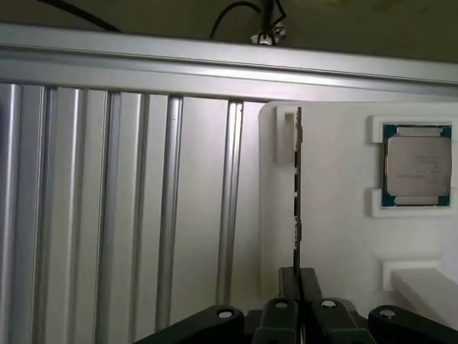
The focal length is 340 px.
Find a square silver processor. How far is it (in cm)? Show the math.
Location: (419, 161)
Edge pixels: (418, 128), (418, 196)
Size in pixels = 196 − 128 = 68 px
Actual size ≈ 4.2 cm
Depth = focal length × actual size ÷ size in pixels = 340 × 4.2 ÷ 68 = 21.0 cm
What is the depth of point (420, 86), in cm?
23.3
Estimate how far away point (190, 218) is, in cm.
22.4
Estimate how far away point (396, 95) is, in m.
0.229
